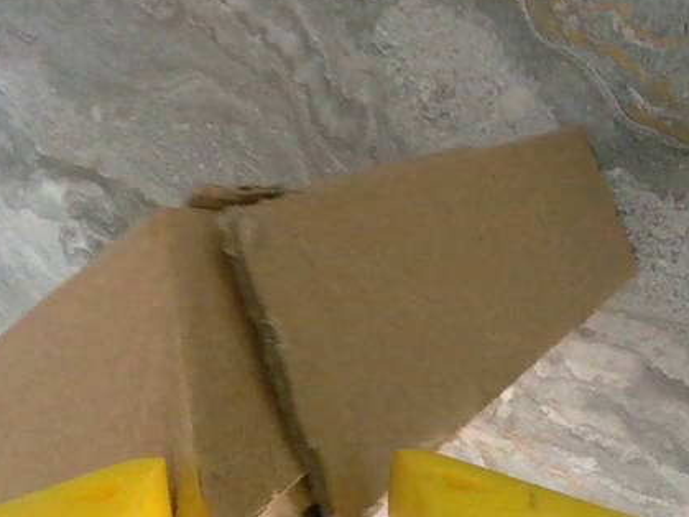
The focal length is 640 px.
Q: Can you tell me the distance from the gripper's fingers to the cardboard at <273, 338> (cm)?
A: 2.1 centimetres
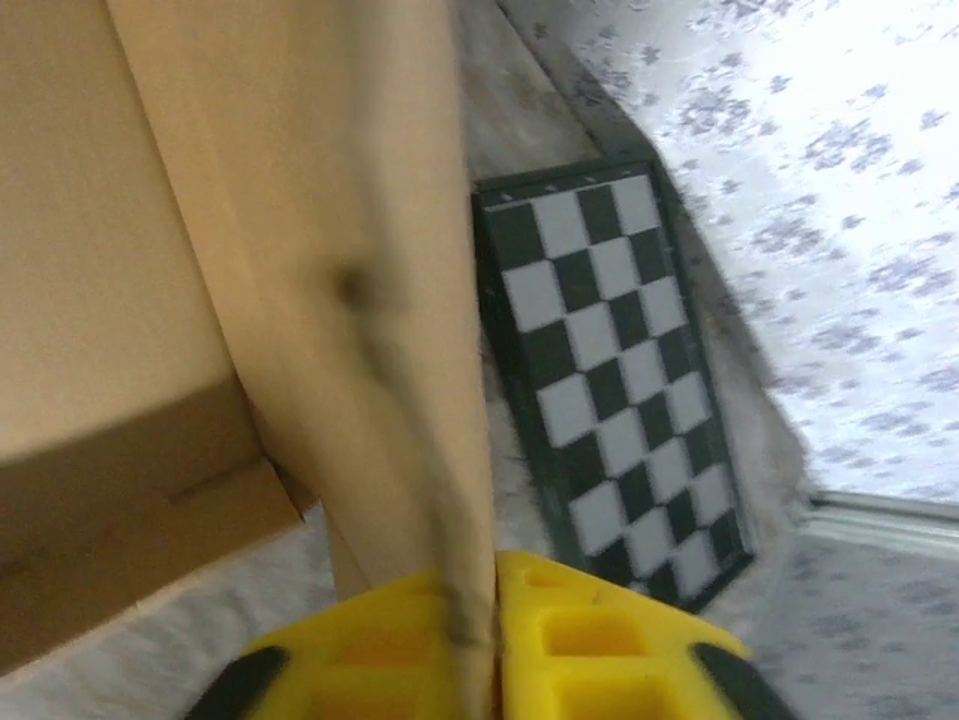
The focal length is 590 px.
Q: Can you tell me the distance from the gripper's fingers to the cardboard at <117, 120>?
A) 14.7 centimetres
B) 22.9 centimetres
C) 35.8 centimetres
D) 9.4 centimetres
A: B
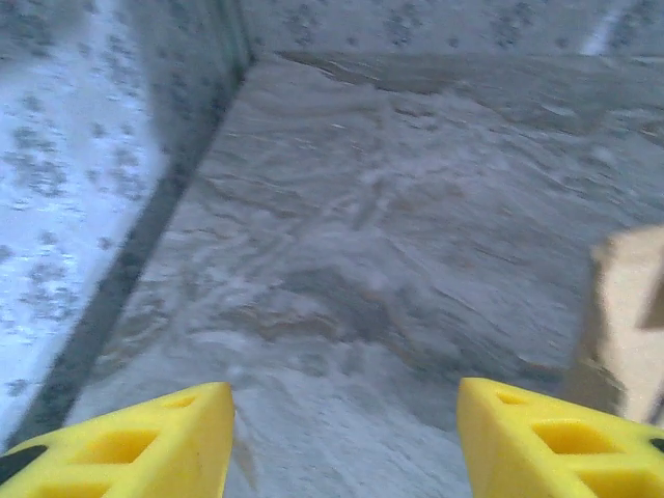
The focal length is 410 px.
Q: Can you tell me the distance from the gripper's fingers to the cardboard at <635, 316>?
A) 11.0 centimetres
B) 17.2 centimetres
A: A
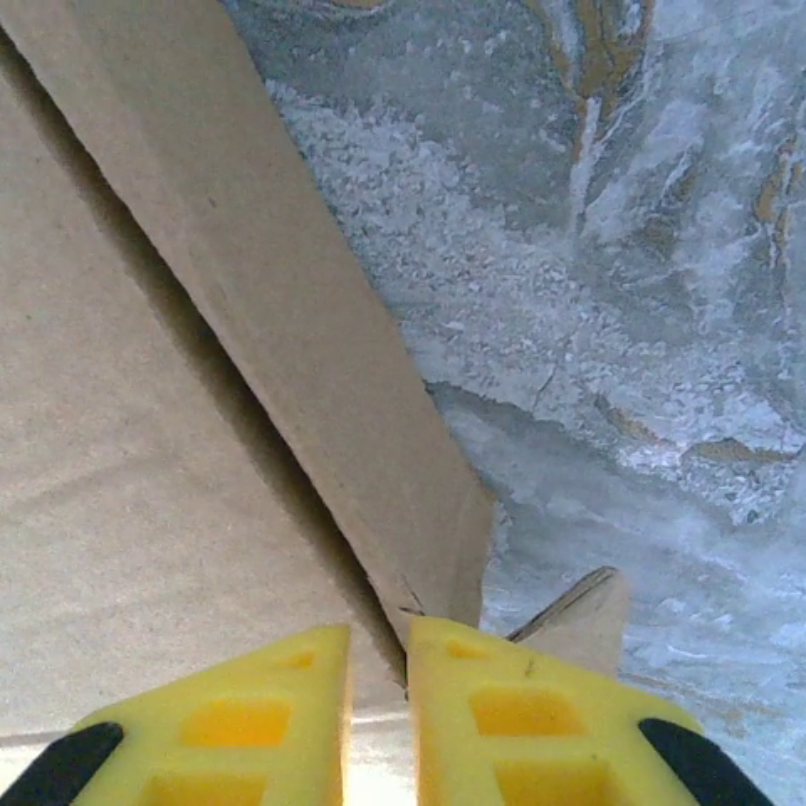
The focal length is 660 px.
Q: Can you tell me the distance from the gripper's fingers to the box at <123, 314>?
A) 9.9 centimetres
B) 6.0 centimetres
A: B
